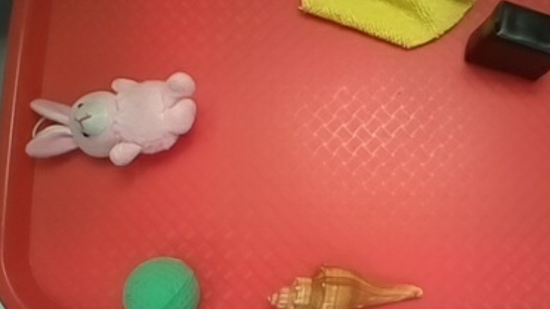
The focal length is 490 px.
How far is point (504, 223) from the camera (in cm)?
28.8
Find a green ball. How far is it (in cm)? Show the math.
Pixel: (161, 291)
Edge pixels: (123, 296), (200, 296)
Span in the image = 200 - 123 = 77 px
True span ≈ 3.9 cm
Depth = focal length * true span / span in the image = 490 * 3.9 / 77 = 24.8 cm
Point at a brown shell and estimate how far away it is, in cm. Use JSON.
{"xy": [336, 296], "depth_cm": 25.7}
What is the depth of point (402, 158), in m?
0.29
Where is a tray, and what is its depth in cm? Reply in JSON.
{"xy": [379, 181], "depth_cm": 29.0}
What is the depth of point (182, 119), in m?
0.26
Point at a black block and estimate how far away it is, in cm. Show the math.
Pixel: (522, 42)
Edge pixels: (513, 76), (532, 9)
Span in the image = sqrt((532 - 513)^2 + (76 - 9)^2) = 70 px
True span ≈ 4.0 cm
Depth = focal length * true span / span in the image = 490 * 4.0 / 70 = 28.0 cm
